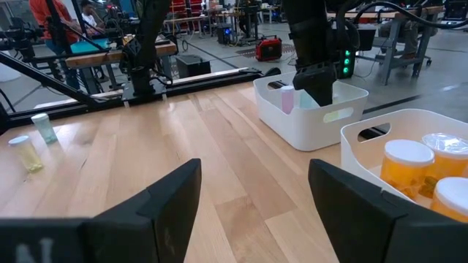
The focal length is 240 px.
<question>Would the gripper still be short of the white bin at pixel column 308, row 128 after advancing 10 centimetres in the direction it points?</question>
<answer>Yes.</answer>
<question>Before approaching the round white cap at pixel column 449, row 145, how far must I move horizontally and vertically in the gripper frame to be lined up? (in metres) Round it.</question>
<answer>right 0.23 and down 0.05</answer>
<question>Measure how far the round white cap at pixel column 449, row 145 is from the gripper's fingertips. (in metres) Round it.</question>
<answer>0.27</answer>
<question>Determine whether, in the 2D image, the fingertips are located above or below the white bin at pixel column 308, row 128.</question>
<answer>Below.</answer>
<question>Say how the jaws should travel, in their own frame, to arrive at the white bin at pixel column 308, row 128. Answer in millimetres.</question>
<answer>right 106, down 70 and forward 254</answer>
